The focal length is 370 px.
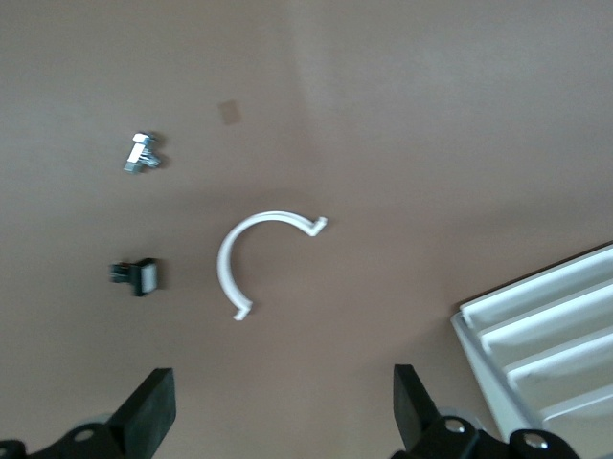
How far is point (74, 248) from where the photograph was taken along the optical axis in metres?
0.55

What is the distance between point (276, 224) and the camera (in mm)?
531

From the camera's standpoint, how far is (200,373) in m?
0.60

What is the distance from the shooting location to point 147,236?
0.54 metres

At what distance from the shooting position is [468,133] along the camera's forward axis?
1.618ft

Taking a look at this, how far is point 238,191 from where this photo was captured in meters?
0.52

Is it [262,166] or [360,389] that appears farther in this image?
[360,389]

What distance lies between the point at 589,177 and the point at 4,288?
34.24 inches

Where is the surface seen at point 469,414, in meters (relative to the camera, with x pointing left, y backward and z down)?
(-0.266, -0.612, 0.301)

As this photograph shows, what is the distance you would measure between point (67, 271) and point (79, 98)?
25.2 centimetres

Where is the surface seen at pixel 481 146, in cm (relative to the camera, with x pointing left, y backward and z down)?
(-23.1, -49.7, -11.7)

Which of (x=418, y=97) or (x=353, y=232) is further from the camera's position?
(x=353, y=232)

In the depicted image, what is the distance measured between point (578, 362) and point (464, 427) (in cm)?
41.2

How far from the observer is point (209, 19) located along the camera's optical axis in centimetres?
46.1

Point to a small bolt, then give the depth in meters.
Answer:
(141, 153), 0.495 meters

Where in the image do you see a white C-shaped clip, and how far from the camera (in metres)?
[225,263], 0.534 metres

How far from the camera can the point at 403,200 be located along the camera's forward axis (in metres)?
0.52

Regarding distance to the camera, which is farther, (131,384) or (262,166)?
(131,384)

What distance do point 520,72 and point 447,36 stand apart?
105 mm
